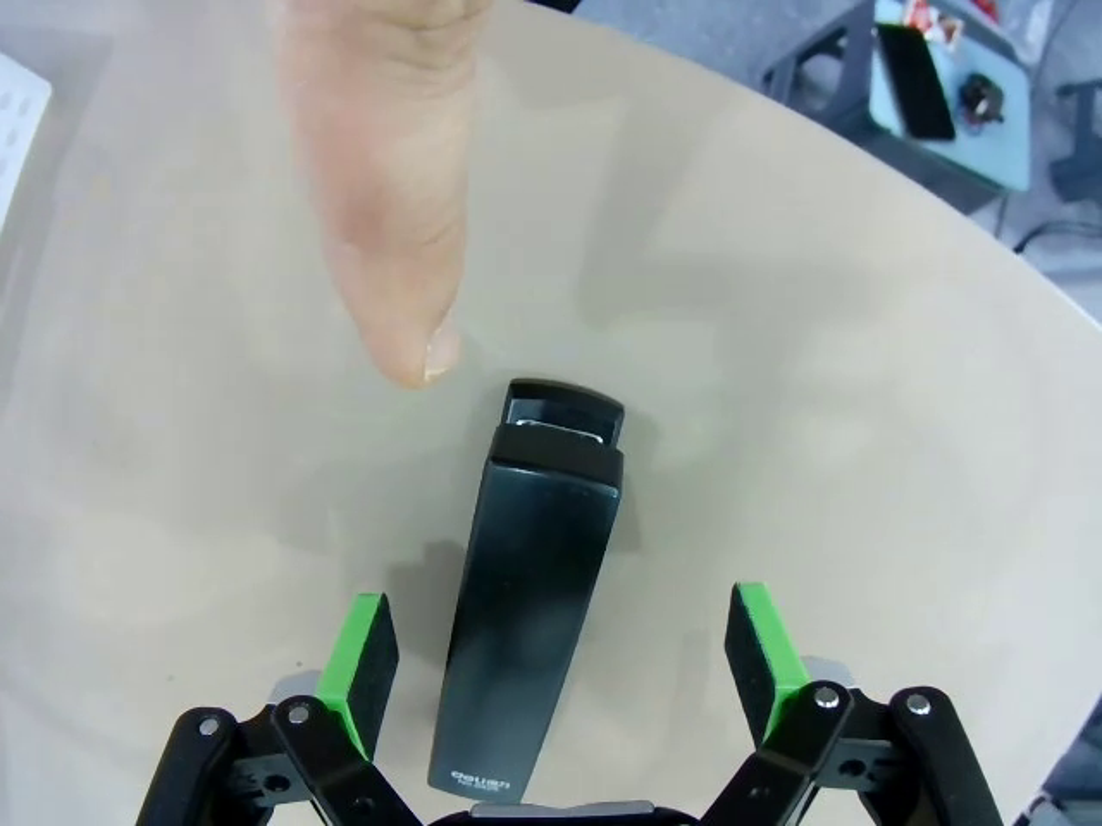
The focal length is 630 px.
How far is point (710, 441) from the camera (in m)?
0.174
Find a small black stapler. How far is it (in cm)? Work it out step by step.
Location: (534, 585)
Edge pixels: (463, 576), (588, 610)
Apparent size = √((588 - 463)² + (610 - 576)²) = 130 px
Actual size ≈ 2.7 cm
Distance from the camera = focal length · actual size / apparent size = 630 · 2.7 / 130 = 13.1 cm
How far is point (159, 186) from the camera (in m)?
0.164
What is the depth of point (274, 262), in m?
0.168
